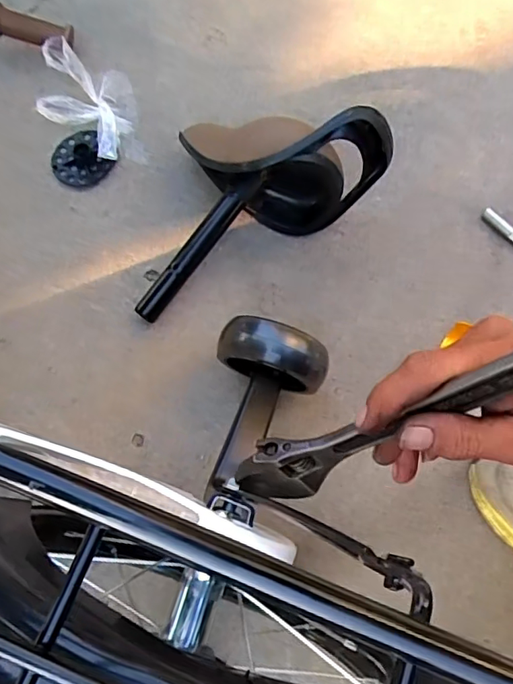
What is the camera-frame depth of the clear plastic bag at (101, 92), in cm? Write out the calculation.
Edges: (45, 42), (145, 163)
Actual size across the line of sight ≈ 17.5 cm
Apparent size = √((145 - 45)² + (163 - 42)²) = 157 px
Focal length ≈ 540 px
Distance from the camera = focal length × actual size / apparent size = 540 × 17.5 / 157 = 60.2 cm
